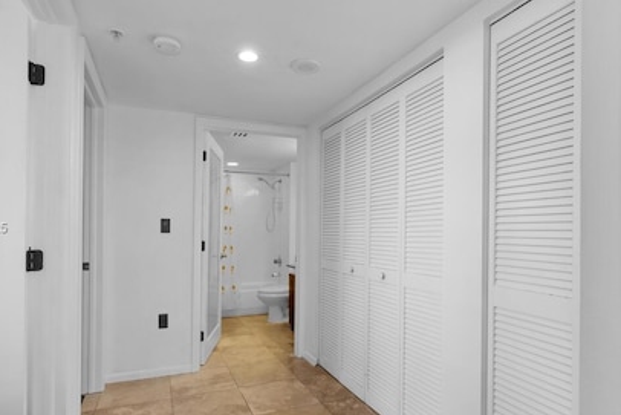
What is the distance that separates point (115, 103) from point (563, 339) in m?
3.19

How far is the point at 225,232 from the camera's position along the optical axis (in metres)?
5.16

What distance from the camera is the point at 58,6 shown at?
1540 millimetres

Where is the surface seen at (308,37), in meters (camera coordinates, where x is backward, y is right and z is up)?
(-1.94, -0.01, 0.87)

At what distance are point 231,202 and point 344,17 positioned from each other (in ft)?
12.8

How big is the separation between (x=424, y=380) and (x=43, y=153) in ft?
7.14

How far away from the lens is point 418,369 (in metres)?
2.01

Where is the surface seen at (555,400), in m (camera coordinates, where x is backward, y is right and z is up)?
(-1.30, 0.89, -0.70)

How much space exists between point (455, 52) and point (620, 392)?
1697 millimetres

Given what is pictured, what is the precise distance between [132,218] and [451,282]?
8.00 feet

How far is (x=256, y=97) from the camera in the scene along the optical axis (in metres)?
2.76

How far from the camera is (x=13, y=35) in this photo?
4.89 ft

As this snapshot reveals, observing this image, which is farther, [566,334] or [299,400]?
[299,400]

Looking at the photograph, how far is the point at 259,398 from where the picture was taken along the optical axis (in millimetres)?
2489

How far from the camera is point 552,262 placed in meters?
1.34

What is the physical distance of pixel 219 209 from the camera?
3.77m

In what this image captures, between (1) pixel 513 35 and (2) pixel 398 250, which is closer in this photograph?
(1) pixel 513 35

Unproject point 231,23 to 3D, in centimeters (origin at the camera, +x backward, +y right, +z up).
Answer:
(-181, -38, 88)

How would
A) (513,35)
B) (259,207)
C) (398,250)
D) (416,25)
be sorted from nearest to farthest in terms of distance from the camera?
(513,35)
(416,25)
(398,250)
(259,207)

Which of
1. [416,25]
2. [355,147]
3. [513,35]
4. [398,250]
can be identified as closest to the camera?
[513,35]

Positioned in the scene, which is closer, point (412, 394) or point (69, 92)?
point (69, 92)

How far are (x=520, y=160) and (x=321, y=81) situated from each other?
1418 millimetres

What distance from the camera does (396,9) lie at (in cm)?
171
